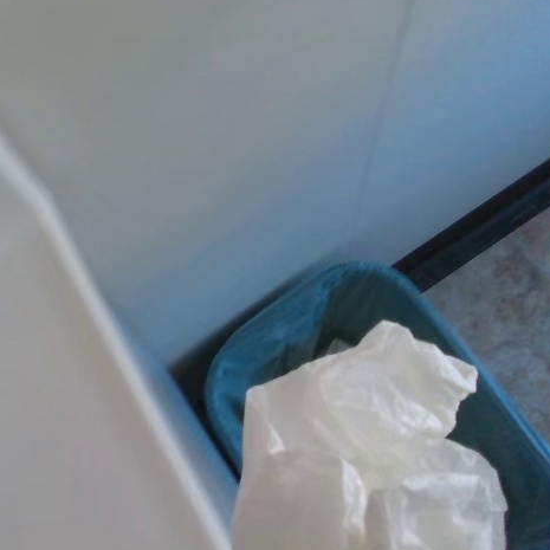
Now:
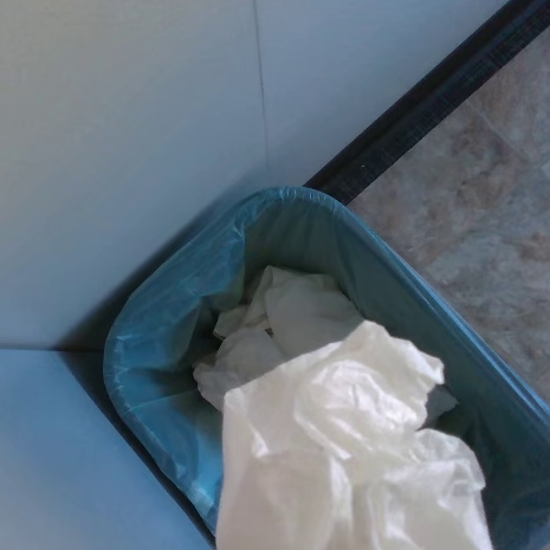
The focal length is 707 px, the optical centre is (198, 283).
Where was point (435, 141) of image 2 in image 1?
[481, 264]
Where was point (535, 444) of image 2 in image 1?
[542, 491]
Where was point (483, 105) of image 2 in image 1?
[524, 239]
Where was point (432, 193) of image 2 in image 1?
[475, 306]
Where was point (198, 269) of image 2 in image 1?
[287, 317]
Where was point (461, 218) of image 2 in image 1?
[499, 330]
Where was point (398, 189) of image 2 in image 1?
[446, 299]
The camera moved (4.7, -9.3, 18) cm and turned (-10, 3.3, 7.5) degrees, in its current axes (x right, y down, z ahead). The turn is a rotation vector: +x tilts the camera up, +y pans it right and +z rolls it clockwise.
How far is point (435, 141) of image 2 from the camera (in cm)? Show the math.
Match in image 1: (481, 264)
Lens distortion: small
Without the rotation = (481, 264) rotated by (10, -3.3, -7.5) degrees = (428, 106)
Disparity in y = 106 - 141 = -35 px
Pixels from centre = 106 - 283 = -177 px
Depth = (focal length * move down - pixels from centre * move ahead) / disparity = (707 * (-9.3) - (-177) * 18) / (-35) = (-6575.1 - (-3186)) / (-35) = -3389.1 / (-35) = 96.8 cm
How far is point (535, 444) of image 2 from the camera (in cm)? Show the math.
Match in image 1: (542, 491)
Lens distortion: small
Without the rotation = (542, 491) rotated by (10, -3.3, -7.5) degrees = (499, 318)
Disparity in y = 318 - 444 = -126 px
Pixels from centre = 318 - 283 = 35 px
Depth = (focal length * move down - pixels from centre * move ahead) / disparity = (707 * (-9.3) - 35 * 18) / (-126) = (-6575.1 - 630) / (-126) = -7205.1 / (-126) = 57.2 cm
